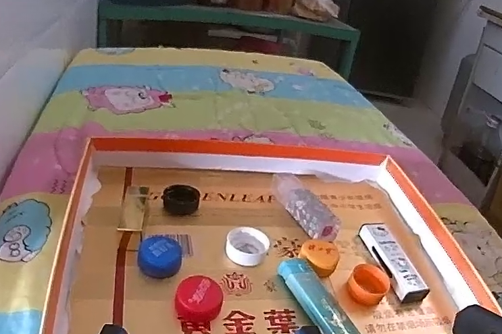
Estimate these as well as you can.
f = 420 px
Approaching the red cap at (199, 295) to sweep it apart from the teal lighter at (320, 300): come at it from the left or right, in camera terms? right
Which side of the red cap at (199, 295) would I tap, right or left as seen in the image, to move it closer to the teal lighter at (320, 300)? left
